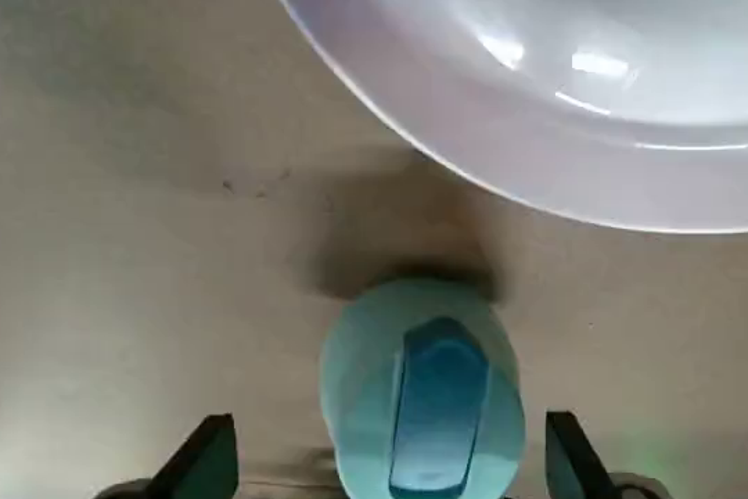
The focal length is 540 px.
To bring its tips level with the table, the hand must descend 4.6 cm.
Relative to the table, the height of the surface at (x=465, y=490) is 6.5 cm.
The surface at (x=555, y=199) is 2.0 cm above the table.
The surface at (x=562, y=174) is 1.6 cm above the table.
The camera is 9.9 cm above the table.
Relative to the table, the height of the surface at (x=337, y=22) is 1.7 cm.
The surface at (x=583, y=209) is 2.1 cm above the table.
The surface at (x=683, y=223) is 2.1 cm above the table.
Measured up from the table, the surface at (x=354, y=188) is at 0.0 cm.
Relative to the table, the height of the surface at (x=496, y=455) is 5.7 cm.
